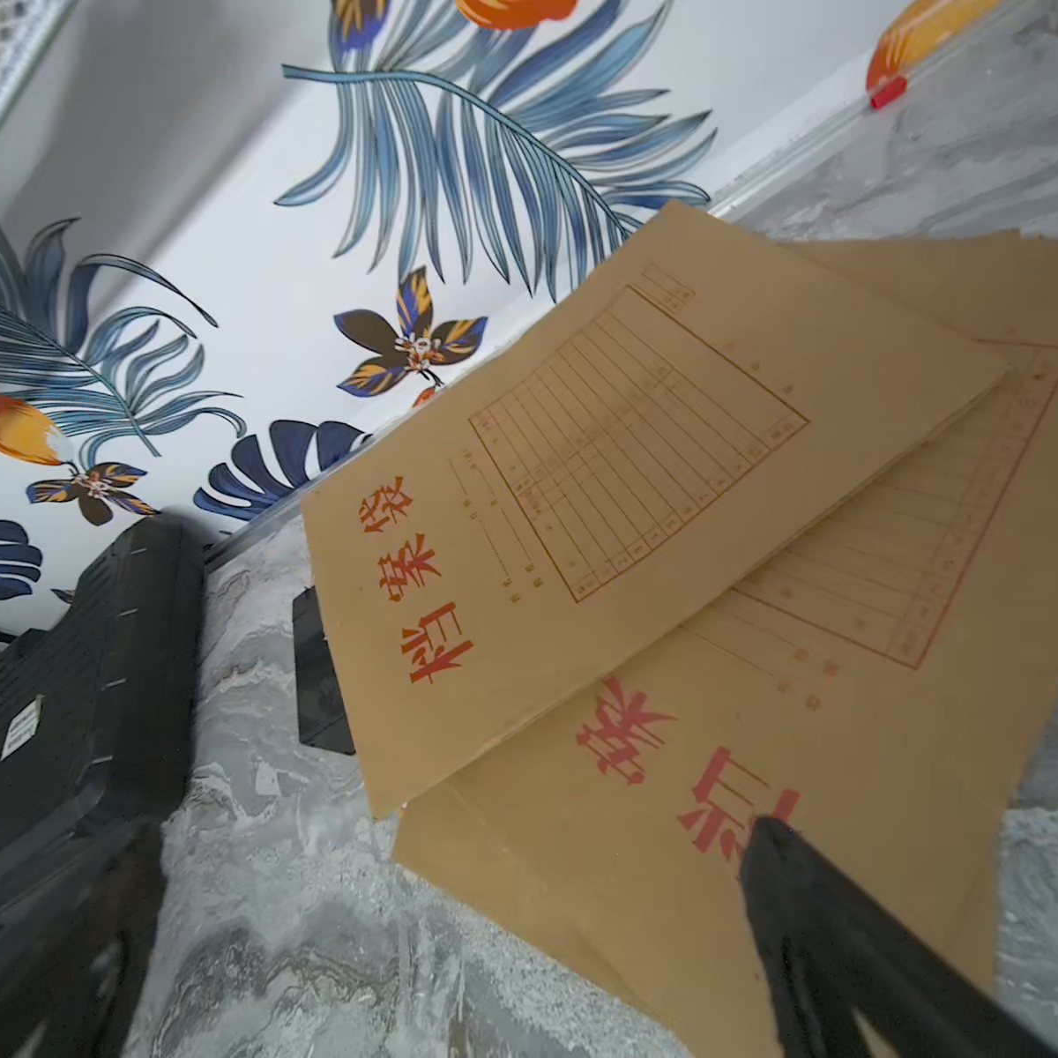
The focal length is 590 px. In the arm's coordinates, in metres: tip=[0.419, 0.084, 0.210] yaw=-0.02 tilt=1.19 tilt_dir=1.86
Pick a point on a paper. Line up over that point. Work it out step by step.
Paper: at (722, 387)
Where the gripper would land: (772, 923)
Error right in the picture ≈ 0.042 m, ignoring height (the point only appears left of the landing spot because of the viewpoint)
Error up in the picture ≈ 0.234 m
Picture right, in the arm's axes = (cos(yaw), sin(yaw)) = (cos(-0.02), sin(-0.02)) = (1.000, -0.020)
Picture up, in the arm's axes = (-sin(yaw), cos(yaw)) = (0.020, 1.000)
Move = error right × picture right + error up × picture up = 0.042 × (1.000, -0.020) + 0.234 × (0.020, 1.000) = (0.047, 0.233) m
Goal = tip + move = (0.419, 0.084) + (0.047, 0.233) = (0.466, 0.317) m
Distance to move = √(0.047² + 0.233²) = 0.238 m
Lined up already (within 0.02 m)? 0.238 ≥ 0.02, so no
